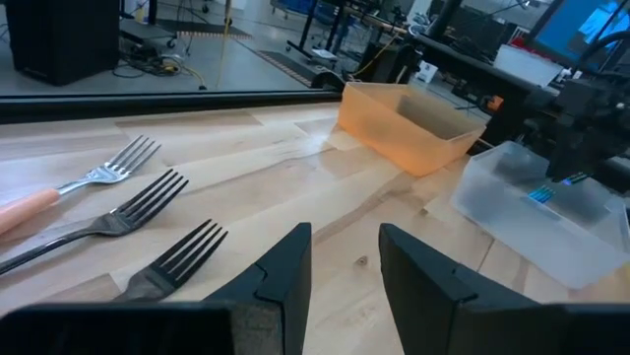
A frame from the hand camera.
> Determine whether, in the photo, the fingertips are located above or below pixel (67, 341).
The fingertips appear above pixel (67, 341) in the photo.
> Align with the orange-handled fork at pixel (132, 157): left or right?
Confirmed: left.
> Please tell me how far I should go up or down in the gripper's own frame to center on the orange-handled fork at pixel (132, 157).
It's 0.023 meters down.
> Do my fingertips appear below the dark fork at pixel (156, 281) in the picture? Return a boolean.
False.
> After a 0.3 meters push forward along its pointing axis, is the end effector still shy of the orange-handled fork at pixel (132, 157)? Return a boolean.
false
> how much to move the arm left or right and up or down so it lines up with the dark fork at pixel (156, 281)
0.110 meters to the left and 0.070 meters down.
